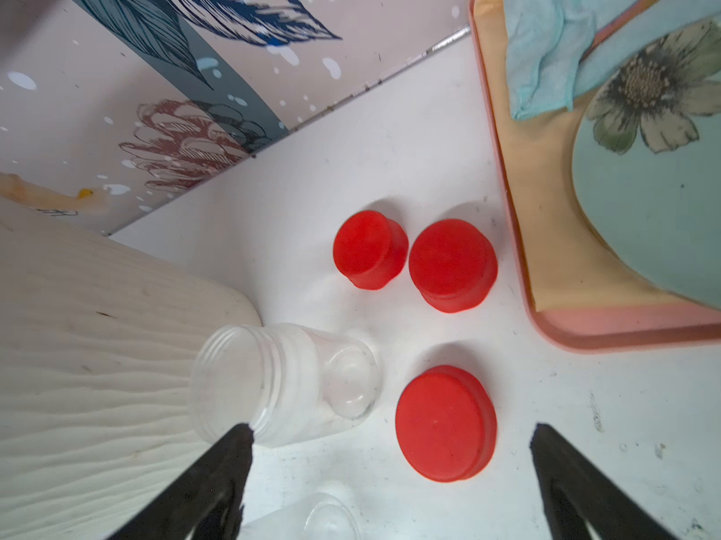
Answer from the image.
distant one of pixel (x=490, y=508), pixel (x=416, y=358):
pixel (x=416, y=358)
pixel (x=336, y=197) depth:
14.3 in
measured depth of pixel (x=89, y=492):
8.6 in
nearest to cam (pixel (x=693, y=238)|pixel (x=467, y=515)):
pixel (x=693, y=238)
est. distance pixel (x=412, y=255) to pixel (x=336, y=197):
5.8 in
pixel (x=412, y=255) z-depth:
10.0 in
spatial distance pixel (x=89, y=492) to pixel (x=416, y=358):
9.3 in
